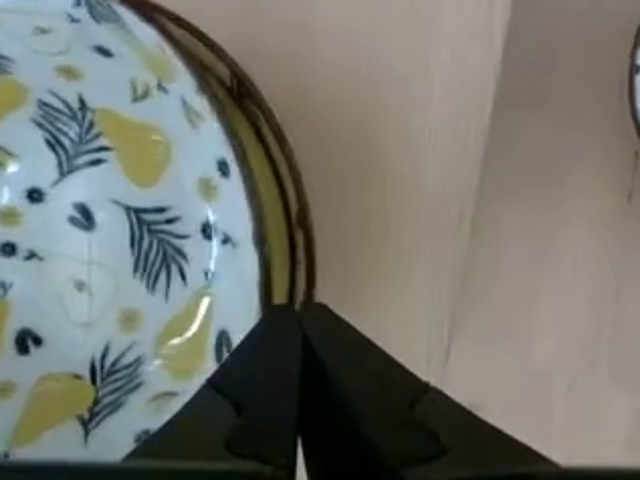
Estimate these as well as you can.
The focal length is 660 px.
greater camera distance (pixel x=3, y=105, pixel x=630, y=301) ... pixel x=630, y=301
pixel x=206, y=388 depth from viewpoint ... 72 mm
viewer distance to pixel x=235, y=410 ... 67 mm
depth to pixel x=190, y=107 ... 145 mm
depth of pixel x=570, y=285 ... 313 mm
